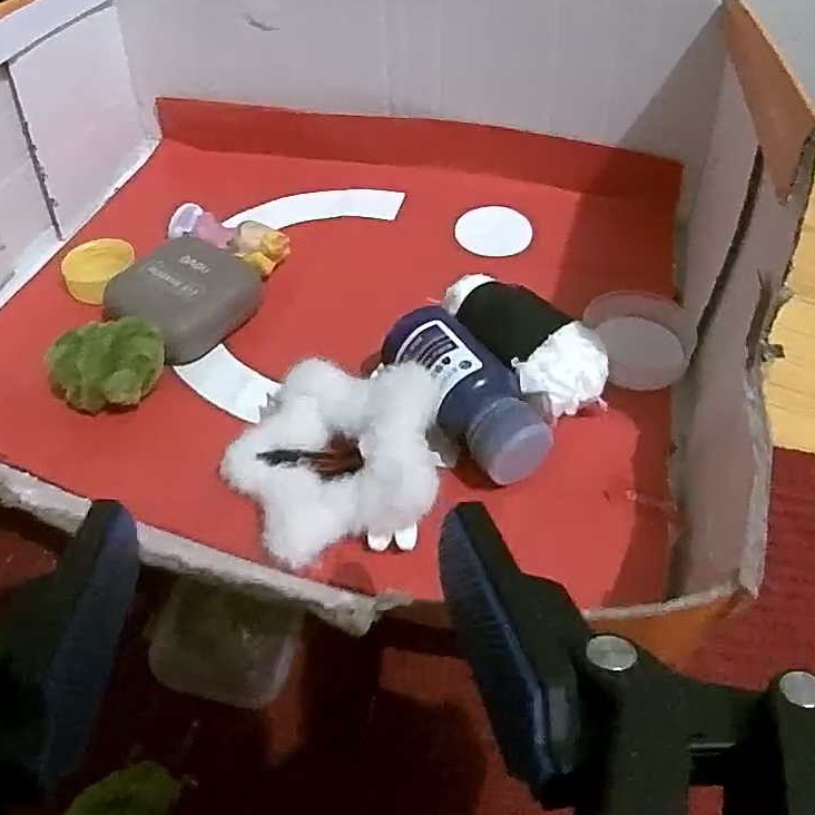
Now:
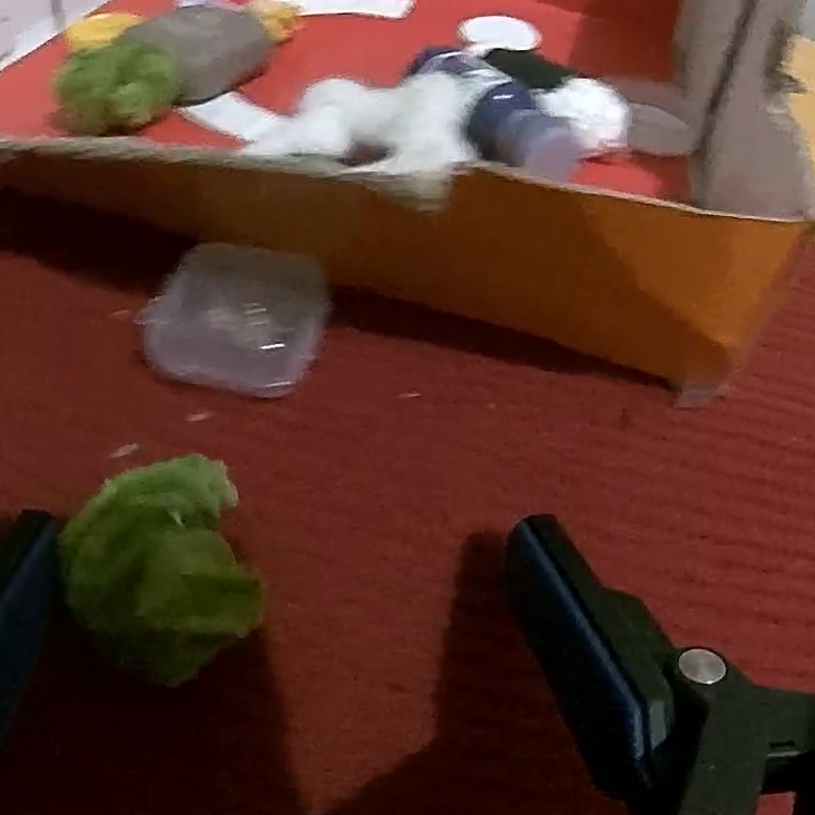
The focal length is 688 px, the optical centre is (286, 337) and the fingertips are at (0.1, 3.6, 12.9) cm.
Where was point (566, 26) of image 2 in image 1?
[562, 212]
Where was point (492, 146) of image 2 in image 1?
[464, 441]
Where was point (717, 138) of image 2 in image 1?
[703, 371]
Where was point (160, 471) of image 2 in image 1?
[118, 786]
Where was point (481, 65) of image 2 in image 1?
[456, 336]
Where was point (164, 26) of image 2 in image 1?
[151, 276]
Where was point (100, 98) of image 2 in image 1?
[92, 386]
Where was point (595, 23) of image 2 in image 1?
[593, 204]
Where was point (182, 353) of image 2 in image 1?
[176, 672]
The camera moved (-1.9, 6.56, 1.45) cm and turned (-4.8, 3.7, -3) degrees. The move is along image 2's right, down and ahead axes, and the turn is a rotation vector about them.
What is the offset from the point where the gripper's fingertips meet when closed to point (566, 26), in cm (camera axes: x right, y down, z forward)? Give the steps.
Same point in image 1: (562, 212)
Lens distortion: too large to triangulate
Estimated depth ≈ 26.0 cm
Right of the camera ≈ 12.2 cm
Down from the camera ≈ -13.6 cm
From the fingertips = (right, down, depth) - fingertips = (12.2, -13.6, 26.0) - (0.1, 3.6, 12.9) = (12.1, -17.2, 13.1) cm
Would closing now pinch that exact spot? no
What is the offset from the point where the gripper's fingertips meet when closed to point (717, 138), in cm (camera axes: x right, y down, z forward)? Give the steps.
Same point in image 1: (703, 371)
Lens distortion: too large to triangulate
Estimated depth ≈ 18.2 cm
Right of the camera ≈ 13.8 cm
Down from the camera ≈ -6.4 cm
From the fingertips = (right, down, depth) - fingertips = (13.8, -6.4, 18.2) - (0.1, 3.6, 12.9) = (13.7, -10.0, 5.3) cm
Would closing now pinch that exact spot? no
